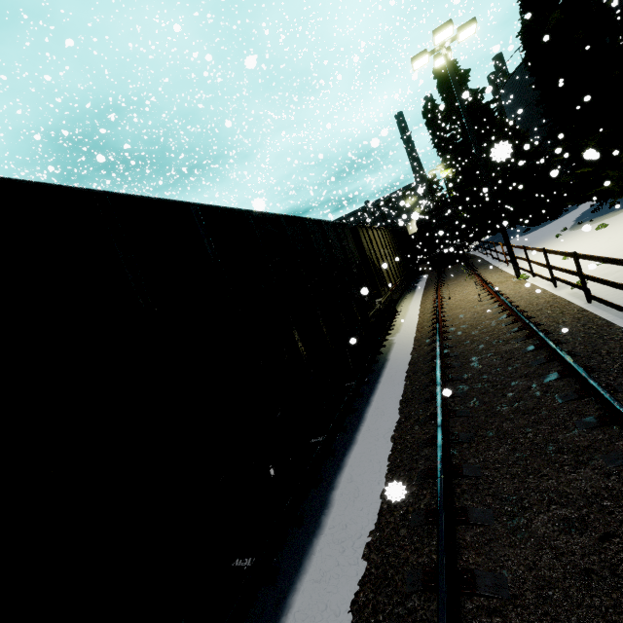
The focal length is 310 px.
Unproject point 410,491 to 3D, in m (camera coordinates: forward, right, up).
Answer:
(3.99, 1.27, -2.30)

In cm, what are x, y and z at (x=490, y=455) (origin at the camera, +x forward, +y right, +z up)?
(404, 232, -186)

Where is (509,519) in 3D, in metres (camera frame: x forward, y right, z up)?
(3.12, 1.98, -2.08)

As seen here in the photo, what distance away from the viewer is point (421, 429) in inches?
204

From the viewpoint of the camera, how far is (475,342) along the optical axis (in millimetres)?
7977

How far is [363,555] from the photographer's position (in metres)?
3.45

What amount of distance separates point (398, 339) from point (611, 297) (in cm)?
562

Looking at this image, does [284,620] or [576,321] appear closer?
[284,620]

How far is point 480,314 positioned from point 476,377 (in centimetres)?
461

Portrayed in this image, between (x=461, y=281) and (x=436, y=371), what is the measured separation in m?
12.3

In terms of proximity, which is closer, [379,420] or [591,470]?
[591,470]

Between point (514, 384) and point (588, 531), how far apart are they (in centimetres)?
298

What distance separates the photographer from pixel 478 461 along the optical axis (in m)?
4.00

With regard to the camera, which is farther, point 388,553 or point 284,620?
point 388,553

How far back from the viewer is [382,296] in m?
11.7

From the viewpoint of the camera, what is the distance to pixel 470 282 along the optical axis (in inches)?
628

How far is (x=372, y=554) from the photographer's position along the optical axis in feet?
11.2

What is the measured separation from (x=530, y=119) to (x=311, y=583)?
3521 centimetres

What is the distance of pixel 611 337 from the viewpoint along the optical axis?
5820mm

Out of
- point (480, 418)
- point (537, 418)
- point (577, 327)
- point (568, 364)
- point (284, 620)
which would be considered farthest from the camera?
point (577, 327)

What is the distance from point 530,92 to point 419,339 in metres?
28.0

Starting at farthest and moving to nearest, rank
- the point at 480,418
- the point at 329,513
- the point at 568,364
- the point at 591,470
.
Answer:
the point at 568,364
the point at 480,418
the point at 329,513
the point at 591,470

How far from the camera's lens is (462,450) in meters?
4.31
